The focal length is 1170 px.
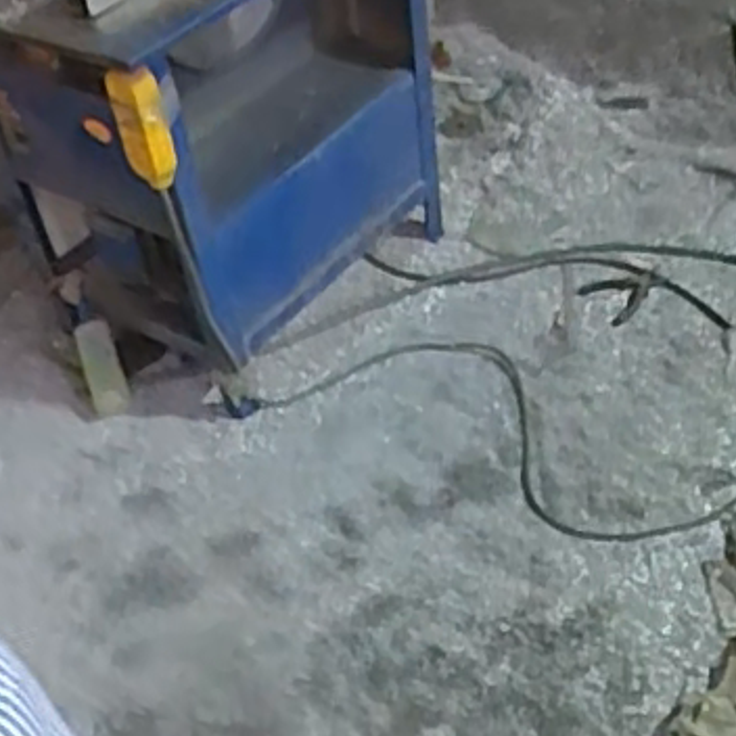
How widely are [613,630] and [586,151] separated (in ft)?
2.890

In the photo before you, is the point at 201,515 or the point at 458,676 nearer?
the point at 458,676

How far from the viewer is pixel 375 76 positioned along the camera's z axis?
65.25 inches

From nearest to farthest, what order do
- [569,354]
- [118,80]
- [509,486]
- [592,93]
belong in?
[118,80]
[509,486]
[569,354]
[592,93]

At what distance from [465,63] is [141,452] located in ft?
3.016

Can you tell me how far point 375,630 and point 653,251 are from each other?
0.741 metres

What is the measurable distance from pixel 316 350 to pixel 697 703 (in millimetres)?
728

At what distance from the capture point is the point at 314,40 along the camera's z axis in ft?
5.316

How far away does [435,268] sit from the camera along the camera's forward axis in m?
1.819

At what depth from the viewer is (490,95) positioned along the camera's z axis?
2.031 metres

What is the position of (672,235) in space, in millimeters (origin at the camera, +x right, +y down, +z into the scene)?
(464, -203, 1775)

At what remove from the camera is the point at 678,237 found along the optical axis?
1.791 m

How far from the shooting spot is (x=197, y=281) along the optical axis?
57.15 inches

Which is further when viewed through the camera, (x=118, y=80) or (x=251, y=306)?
(x=251, y=306)

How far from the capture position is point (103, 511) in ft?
5.196

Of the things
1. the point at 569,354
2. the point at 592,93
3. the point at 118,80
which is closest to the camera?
the point at 118,80

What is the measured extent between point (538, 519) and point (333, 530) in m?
0.261

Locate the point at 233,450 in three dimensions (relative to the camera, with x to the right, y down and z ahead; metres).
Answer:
(-0.185, 0.113, 1.617)

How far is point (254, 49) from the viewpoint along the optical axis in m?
1.593

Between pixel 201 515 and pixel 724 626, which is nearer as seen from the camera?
pixel 724 626

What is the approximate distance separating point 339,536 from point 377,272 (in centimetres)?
48.3

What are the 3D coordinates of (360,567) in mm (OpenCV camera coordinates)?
(-9, 247, 1453)

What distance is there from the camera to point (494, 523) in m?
1.483
